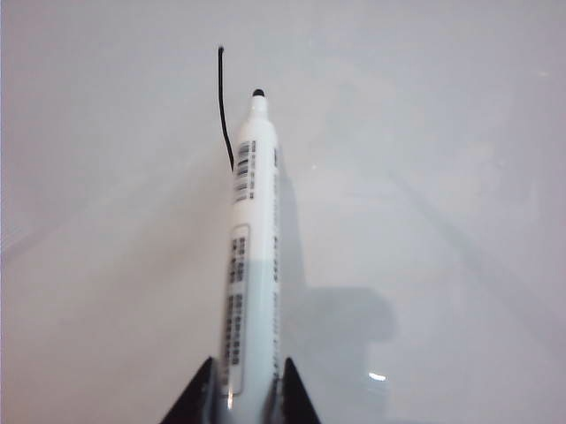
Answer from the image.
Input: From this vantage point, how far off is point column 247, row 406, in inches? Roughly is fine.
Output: 3 in.
